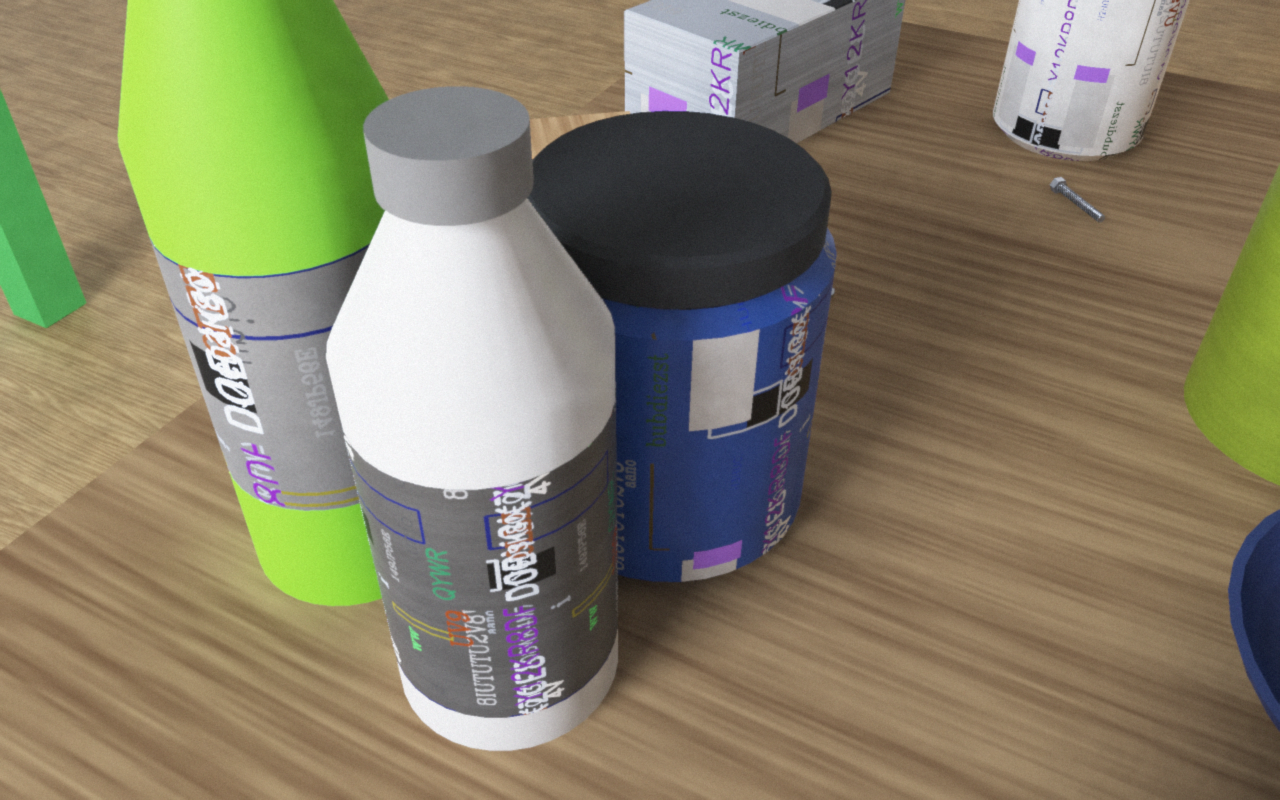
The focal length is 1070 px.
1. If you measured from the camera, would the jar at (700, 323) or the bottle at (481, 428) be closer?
bottle
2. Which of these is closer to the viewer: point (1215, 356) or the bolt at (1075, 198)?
point (1215, 356)
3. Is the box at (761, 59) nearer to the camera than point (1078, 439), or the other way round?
point (1078, 439)
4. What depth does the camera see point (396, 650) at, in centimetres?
27.3
